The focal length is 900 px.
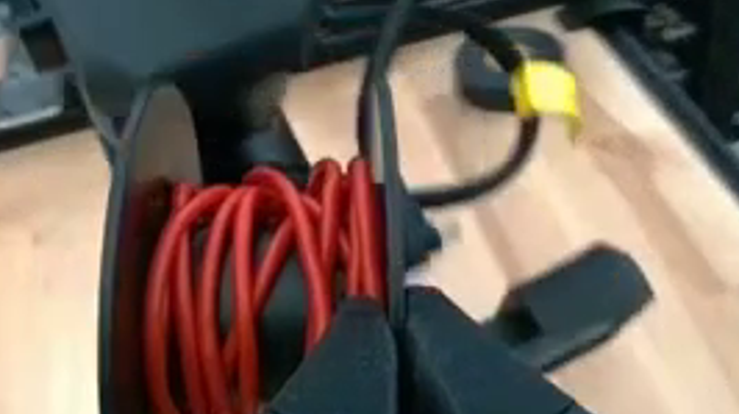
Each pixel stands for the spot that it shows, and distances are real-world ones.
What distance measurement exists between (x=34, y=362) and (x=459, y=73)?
1.104 ft

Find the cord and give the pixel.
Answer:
(251, 273)

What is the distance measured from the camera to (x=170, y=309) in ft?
0.425

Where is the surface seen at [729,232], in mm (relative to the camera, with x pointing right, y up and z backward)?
(199, -14, -512)

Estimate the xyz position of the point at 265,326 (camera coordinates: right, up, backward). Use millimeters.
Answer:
(-15, -17, -129)

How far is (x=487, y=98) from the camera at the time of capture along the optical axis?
617mm

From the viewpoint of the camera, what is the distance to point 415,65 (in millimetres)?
676

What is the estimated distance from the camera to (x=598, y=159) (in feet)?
1.875

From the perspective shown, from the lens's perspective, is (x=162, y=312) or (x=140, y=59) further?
(x=140, y=59)

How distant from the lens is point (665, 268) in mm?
499

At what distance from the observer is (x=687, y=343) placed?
461 millimetres

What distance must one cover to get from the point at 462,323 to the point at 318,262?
3.6 centimetres

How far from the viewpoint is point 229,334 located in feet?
0.424

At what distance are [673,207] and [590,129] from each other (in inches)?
3.47

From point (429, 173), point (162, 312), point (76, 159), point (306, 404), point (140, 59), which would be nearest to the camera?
point (306, 404)

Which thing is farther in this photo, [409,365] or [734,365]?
[734,365]

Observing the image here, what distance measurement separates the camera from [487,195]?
0.562 metres

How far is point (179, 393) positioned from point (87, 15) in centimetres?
10.6
